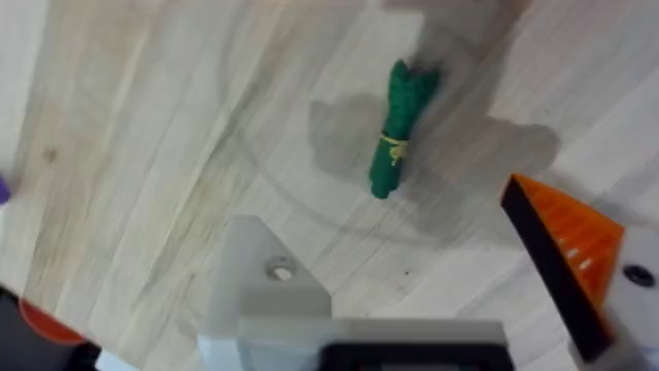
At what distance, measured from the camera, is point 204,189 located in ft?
1.201

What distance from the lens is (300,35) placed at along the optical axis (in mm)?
300

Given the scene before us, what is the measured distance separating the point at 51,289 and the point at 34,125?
20.7cm

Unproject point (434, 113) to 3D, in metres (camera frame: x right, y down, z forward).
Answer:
(0.084, -0.059, 0.294)

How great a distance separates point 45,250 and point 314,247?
33.4 cm

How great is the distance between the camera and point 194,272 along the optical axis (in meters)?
0.403

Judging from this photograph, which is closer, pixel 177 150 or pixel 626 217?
pixel 626 217

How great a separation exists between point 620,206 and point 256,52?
0.310 meters

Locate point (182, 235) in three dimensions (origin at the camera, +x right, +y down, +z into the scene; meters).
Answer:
(-0.150, 0.048, 0.390)

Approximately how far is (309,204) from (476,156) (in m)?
0.148

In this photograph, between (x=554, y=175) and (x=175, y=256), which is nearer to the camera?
(x=554, y=175)

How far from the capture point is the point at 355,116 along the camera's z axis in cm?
30.9

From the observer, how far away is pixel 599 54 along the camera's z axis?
0.257 m

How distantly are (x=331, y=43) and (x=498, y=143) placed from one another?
15.2cm

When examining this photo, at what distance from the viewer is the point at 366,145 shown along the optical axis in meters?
0.315

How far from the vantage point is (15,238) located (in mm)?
451

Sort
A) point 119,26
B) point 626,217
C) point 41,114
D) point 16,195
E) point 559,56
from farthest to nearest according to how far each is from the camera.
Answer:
point 16,195
point 41,114
point 119,26
point 626,217
point 559,56

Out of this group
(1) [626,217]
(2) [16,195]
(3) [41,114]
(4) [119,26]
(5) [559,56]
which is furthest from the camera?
(2) [16,195]

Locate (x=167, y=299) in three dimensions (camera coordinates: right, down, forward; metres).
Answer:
(-0.180, 0.124, 0.424)

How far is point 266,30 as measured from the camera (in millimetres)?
305

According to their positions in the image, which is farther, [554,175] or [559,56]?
[554,175]

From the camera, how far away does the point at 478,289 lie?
0.332 m

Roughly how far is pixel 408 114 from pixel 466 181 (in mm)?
78
